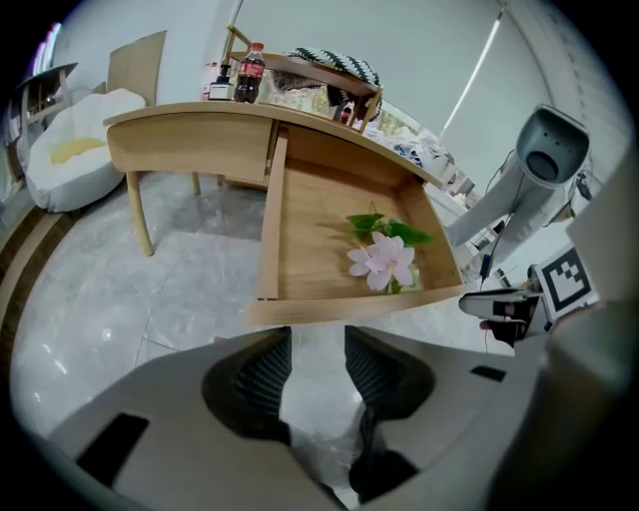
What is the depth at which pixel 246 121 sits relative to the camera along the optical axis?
7.33 inches

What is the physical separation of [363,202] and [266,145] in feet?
0.724

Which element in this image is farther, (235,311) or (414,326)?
(414,326)

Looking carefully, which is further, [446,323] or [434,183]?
[446,323]

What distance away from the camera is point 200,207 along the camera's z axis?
1.944 feet

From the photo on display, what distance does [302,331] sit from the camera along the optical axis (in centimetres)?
41.4

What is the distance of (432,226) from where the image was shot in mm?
283

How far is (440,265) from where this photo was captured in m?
0.262

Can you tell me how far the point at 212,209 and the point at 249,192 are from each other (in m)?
0.219

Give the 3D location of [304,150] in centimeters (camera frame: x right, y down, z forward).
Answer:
(-2.6, -20.9, 26.8)

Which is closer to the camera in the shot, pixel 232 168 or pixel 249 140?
pixel 249 140

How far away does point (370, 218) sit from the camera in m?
0.246

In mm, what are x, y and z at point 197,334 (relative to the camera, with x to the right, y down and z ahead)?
(-327, 221, 319)

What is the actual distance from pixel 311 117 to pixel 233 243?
50.6cm

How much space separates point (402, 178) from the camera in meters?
0.340

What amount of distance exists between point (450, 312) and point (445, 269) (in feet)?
2.406

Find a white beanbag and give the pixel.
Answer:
(71, 150)

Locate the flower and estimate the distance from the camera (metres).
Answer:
(381, 262), 0.193 metres

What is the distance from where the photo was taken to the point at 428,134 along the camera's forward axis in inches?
33.55
